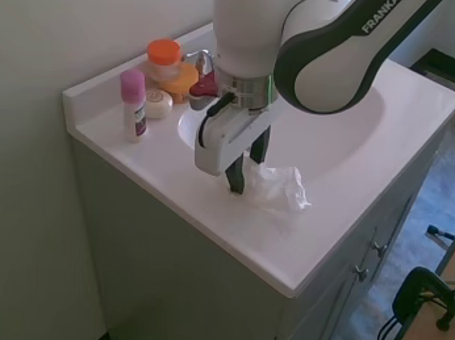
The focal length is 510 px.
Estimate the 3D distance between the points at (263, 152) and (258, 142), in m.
0.025
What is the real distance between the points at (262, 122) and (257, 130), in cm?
1.4
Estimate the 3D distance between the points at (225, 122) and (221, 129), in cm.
1.0
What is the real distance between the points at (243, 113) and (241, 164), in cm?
10.3
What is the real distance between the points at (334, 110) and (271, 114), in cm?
20.9
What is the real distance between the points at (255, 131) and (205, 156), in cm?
9.5
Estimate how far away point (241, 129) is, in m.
0.670
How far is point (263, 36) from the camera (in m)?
0.579
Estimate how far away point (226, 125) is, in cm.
62.7
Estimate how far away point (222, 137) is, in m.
0.628
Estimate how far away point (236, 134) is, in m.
0.662
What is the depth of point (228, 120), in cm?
62.9
